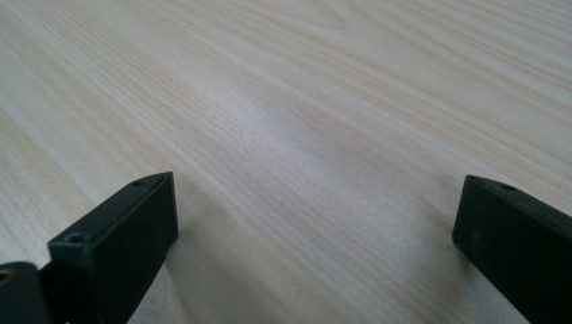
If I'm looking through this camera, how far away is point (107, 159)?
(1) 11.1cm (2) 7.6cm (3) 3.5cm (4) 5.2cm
(1)
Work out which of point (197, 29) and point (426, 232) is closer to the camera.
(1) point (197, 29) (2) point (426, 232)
(2)
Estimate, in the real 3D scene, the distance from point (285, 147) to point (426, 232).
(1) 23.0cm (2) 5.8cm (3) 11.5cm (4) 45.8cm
(2)
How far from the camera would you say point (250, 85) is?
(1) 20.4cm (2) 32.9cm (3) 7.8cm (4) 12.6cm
(4)
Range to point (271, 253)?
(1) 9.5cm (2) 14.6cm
(1)
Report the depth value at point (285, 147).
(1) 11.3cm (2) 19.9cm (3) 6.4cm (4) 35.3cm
(1)
